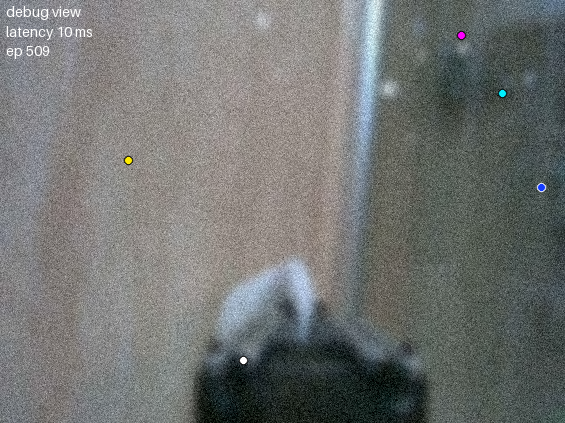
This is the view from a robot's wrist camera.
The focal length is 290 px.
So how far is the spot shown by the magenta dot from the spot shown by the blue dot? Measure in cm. About 20.1 cm, straight-line.
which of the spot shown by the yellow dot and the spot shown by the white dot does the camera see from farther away The spot shown by the yellow dot is further.
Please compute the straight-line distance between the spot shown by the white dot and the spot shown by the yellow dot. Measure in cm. ~14.9 cm
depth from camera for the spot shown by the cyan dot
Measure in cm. 39.6 cm from the camera.
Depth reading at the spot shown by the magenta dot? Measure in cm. Maybe 43.3 cm.
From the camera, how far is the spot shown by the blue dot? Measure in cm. Looks like 36.4 cm.
